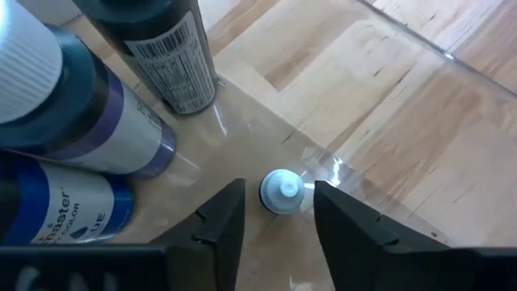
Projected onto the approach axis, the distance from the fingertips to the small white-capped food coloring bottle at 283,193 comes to 1.1 centimetres.
